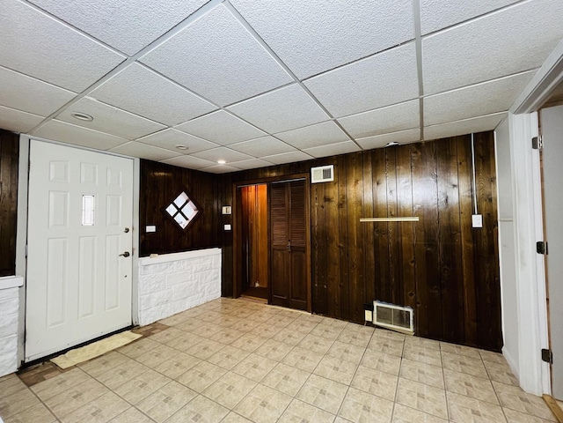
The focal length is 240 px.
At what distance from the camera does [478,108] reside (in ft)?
6.94

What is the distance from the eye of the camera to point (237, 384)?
7.14 ft

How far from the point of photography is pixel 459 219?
2.81 meters

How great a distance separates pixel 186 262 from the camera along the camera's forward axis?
13.6 ft

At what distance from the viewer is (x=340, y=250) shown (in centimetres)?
355

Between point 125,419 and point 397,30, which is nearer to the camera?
point 397,30

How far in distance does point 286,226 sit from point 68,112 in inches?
122

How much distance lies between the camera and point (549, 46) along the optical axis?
1338mm

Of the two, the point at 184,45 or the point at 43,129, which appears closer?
the point at 184,45

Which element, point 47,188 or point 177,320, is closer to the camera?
point 47,188

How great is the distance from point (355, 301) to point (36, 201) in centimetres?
411

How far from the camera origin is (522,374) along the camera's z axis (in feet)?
6.76

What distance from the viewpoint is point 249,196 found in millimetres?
5332

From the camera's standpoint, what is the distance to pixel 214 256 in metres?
4.67

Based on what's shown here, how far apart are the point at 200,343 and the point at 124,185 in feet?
7.88

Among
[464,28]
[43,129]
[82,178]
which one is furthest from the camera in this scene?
[82,178]

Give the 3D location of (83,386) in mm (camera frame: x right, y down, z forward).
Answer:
(-1823, 1605, 2189)

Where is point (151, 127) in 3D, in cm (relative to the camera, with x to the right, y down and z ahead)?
(-131, -85, 240)

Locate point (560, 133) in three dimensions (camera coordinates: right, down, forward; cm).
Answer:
(224, -62, 191)

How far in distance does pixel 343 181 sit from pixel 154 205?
2957mm

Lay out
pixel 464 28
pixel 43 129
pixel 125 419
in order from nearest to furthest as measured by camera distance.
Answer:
pixel 464 28 < pixel 125 419 < pixel 43 129

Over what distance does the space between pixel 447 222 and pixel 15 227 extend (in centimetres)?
480

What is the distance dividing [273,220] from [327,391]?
2748mm
